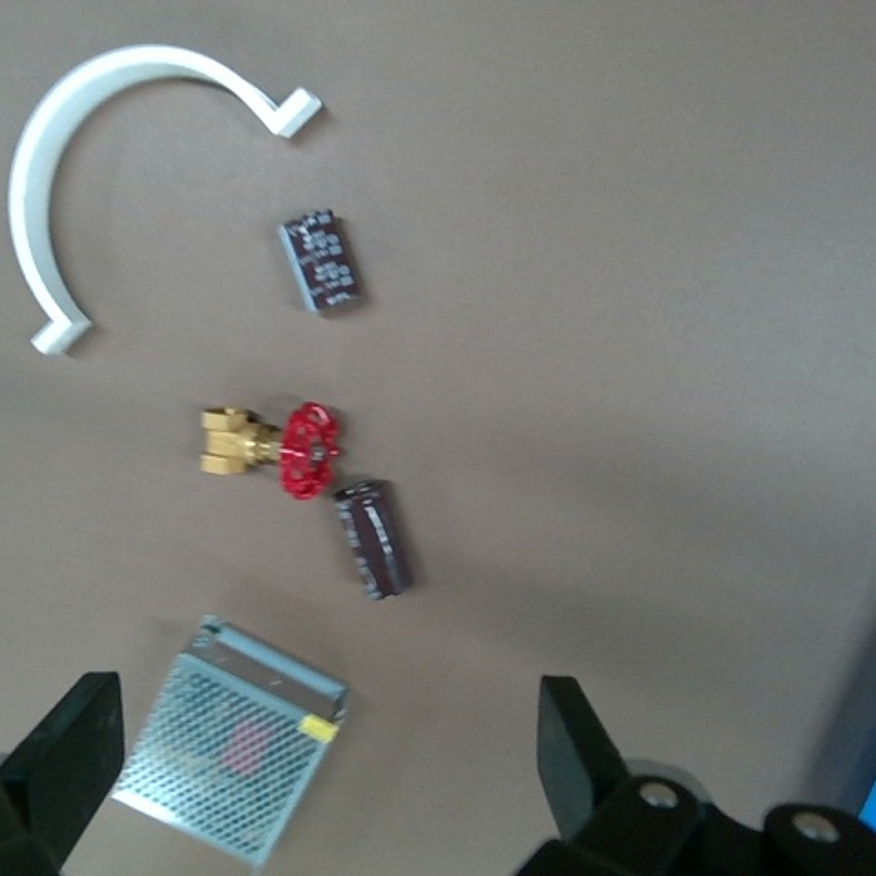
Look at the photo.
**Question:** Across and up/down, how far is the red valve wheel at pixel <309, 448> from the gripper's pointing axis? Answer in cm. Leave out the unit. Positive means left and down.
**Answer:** +2.3, -4.3

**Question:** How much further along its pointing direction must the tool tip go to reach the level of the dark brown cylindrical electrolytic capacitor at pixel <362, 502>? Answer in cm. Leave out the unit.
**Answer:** 22.5

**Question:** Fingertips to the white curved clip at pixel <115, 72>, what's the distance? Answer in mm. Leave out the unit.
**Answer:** 341

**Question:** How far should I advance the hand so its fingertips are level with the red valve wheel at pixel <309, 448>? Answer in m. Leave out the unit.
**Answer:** 0.204

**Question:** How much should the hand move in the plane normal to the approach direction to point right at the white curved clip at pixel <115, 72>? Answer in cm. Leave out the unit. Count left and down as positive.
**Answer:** +12.2, -23.5

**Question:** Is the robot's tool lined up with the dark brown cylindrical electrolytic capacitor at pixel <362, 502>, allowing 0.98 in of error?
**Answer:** yes

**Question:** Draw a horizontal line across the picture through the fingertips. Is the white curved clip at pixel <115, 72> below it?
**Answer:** no

